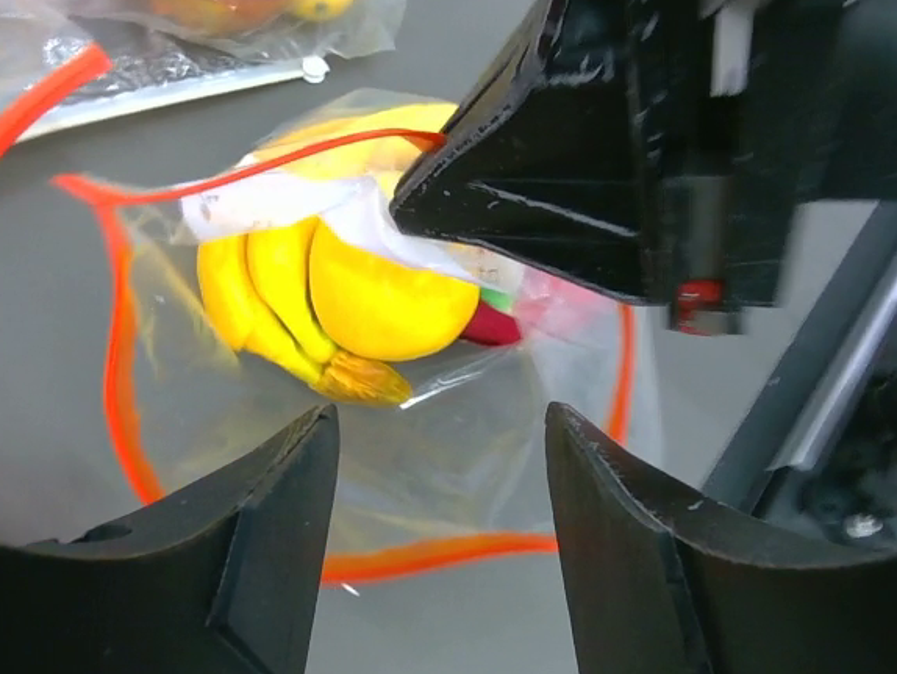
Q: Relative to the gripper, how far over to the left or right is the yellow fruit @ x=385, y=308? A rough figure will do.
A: left: 2 centimeters
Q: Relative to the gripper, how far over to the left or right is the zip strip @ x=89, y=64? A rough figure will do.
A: left: 16 centimeters
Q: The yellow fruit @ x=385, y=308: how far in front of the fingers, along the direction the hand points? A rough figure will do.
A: 8 centimeters
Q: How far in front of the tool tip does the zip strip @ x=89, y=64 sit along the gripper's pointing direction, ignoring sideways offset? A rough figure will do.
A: 19 centimeters
